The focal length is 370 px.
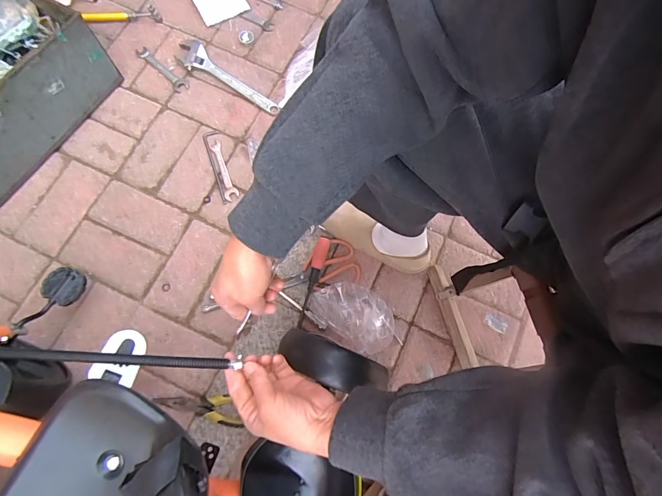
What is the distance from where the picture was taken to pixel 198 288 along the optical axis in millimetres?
725

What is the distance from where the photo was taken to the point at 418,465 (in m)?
0.309

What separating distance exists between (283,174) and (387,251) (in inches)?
15.87

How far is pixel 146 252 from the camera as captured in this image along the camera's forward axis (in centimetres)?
73.2

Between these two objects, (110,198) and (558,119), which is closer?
(558,119)

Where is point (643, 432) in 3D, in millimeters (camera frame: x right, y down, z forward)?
(164, 97, 194)

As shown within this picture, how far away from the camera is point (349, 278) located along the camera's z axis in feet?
2.439

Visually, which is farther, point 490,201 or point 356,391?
point 490,201

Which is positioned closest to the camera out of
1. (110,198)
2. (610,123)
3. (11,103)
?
(610,123)

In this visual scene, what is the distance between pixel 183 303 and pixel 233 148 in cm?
35.1

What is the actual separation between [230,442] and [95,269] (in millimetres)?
417

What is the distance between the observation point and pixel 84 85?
29.35 inches

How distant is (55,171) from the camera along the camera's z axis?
2.488 ft

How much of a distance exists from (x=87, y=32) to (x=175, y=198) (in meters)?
0.342

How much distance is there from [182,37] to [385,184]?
0.711 metres

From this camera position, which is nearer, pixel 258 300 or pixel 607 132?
pixel 607 132

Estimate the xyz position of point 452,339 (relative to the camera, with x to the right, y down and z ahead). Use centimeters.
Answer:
(23.7, 17.9, 72.1)

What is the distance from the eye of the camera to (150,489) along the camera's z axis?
261 mm

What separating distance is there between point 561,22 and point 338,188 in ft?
0.626

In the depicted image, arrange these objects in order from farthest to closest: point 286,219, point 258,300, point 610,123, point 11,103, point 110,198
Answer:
point 110,198 > point 11,103 > point 258,300 > point 286,219 > point 610,123

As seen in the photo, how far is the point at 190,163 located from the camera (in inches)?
31.18

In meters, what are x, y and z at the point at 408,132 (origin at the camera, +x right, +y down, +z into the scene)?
(0.070, -0.105, 0.334)

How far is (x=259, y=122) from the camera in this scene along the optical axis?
0.834 m
